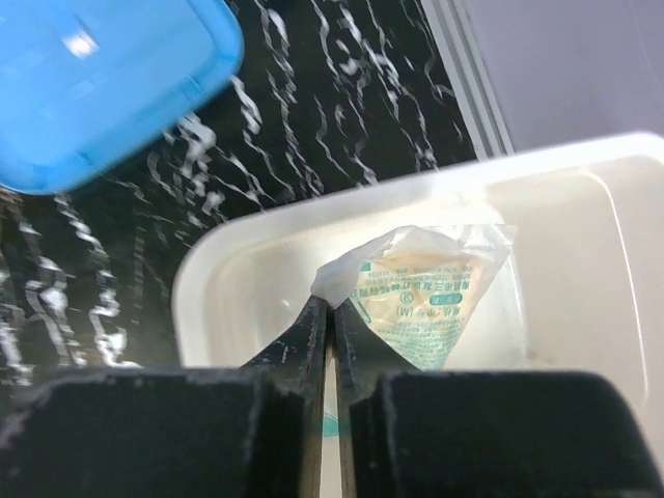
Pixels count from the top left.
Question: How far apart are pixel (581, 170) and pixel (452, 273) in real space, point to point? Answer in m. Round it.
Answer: 0.21 m

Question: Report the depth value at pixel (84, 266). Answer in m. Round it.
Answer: 0.35 m

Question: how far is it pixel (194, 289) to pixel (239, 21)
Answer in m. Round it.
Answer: 0.29 m

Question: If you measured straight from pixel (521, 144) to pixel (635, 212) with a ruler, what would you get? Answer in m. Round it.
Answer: 0.17 m

